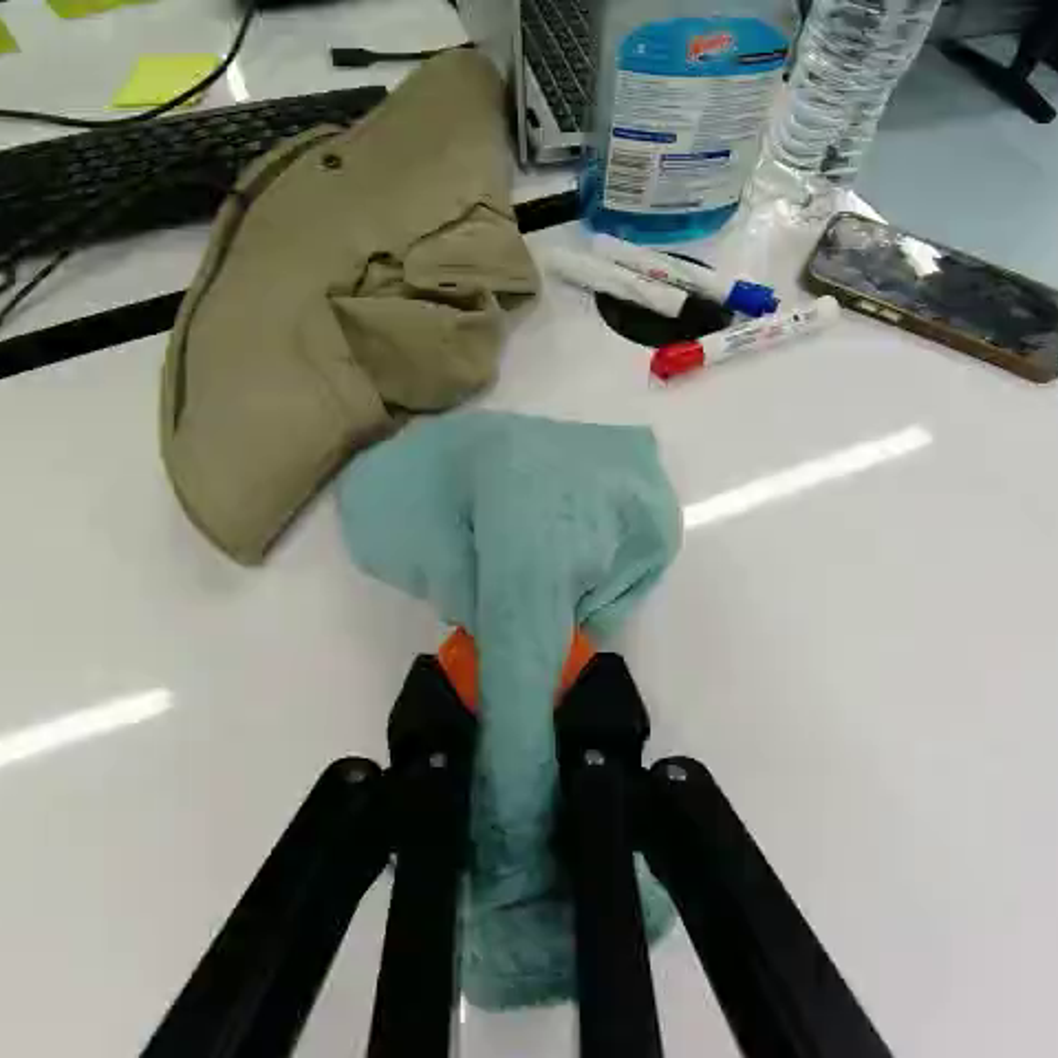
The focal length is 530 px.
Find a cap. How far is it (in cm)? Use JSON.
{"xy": [349, 287], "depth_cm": 29.7}
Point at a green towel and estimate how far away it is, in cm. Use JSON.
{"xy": [536, 519], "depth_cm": 13.6}
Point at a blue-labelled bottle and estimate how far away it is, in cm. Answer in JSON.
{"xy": [686, 133], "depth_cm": 30.1}
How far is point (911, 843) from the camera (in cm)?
20.8
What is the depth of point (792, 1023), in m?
0.078
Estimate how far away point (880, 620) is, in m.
0.247
